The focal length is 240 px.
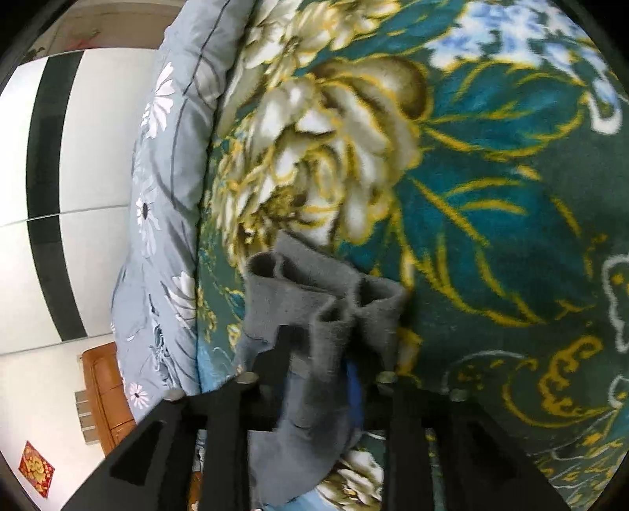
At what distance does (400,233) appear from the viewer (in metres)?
0.12

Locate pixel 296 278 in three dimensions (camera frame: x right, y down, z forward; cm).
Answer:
(-1.1, 0.6, 15.0)

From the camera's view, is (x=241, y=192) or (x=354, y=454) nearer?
(x=354, y=454)

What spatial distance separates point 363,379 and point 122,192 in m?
1.74

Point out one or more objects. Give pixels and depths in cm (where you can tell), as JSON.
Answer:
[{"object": "wooden cabinet", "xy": [106, 393]}, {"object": "grey garment", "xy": [315, 307]}, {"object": "blanket", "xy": [491, 197], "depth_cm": 8.1}, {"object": "quilt", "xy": [165, 197], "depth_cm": 26.8}, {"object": "striped wardrobe", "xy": [79, 157]}]

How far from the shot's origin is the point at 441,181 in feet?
0.32

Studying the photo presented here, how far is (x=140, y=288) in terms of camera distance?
0.95 m

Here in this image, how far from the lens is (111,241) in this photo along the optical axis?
1228 mm

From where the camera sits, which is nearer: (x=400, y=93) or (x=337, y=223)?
(x=400, y=93)

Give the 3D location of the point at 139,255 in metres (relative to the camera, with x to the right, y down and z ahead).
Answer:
(-0.697, -0.055, 0.785)

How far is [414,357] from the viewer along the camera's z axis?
0.386ft

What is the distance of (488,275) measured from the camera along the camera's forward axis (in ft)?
0.28

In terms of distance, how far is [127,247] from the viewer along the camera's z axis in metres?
1.34

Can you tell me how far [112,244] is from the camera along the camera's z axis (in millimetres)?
1242

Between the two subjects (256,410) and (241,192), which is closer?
(256,410)

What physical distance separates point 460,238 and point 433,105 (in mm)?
67

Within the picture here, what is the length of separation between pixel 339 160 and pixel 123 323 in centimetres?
155.6

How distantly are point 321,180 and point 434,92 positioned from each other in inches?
3.46
